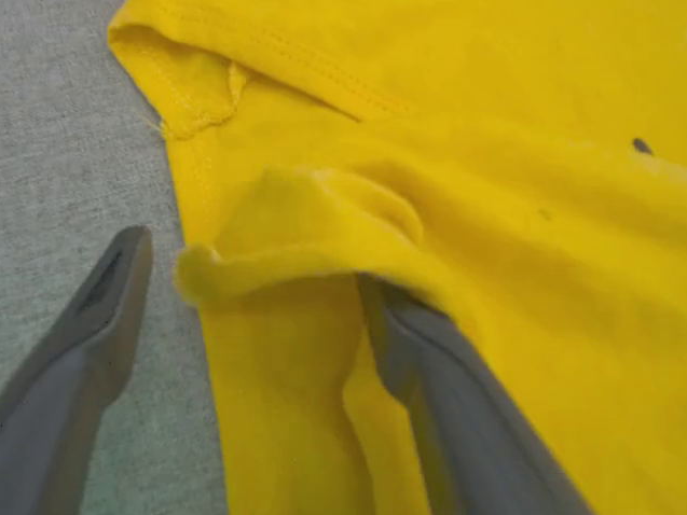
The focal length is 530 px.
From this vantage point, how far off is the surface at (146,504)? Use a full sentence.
The depth of the surface at (146,504) is 10.0 centimetres.
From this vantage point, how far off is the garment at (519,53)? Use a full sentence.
The camera's distance to the garment at (519,53) comes out to 15.3 centimetres.
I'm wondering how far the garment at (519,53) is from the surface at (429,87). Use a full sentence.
A string stretched from the surface at (429,87) to the garment at (519,53) would measure 3.1 centimetres.
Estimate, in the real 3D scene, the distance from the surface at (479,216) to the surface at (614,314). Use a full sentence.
Taking depth into account, the surface at (479,216) and the surface at (614,314) are 3.5 centimetres apart.
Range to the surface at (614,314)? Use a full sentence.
The distance between the lens and the surface at (614,314) is 12.3 centimetres.
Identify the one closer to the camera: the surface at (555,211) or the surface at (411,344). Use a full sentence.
Of the surface at (555,211) and the surface at (411,344), the lower depth value goes to the surface at (411,344).
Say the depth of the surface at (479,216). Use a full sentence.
The surface at (479,216) sits 11.8 centimetres from the camera.
